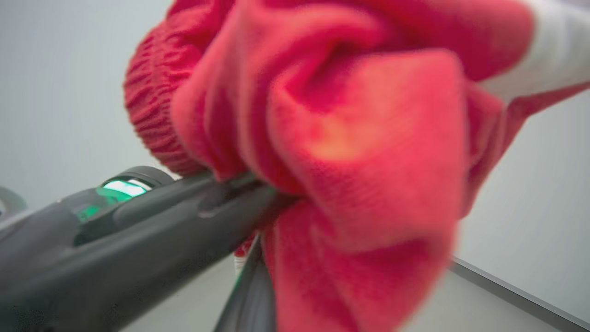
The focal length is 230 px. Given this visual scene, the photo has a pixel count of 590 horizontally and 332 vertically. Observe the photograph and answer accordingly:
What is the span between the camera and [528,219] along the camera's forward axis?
1.743ft

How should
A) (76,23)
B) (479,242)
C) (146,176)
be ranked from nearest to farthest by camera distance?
(146,176), (76,23), (479,242)

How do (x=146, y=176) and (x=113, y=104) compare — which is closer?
(x=146, y=176)

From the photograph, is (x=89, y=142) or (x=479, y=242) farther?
(x=479, y=242)

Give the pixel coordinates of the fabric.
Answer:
[359,139]

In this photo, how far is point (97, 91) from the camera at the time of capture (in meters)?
0.494

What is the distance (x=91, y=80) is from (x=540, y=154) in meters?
1.023

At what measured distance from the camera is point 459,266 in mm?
690

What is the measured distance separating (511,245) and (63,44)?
117.4 cm

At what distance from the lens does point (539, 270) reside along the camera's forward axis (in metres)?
0.534

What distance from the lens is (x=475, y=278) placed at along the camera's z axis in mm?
661

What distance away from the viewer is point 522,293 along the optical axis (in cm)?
57.2

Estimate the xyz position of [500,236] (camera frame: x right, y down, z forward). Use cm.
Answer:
(55.5, 19.0, 58.7)

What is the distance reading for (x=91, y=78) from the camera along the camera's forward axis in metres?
0.486

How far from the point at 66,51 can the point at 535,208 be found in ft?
3.707

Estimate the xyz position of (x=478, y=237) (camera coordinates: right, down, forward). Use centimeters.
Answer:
(52.6, 20.6, 63.0)

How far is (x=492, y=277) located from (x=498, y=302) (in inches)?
4.19

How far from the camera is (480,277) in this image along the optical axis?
650mm
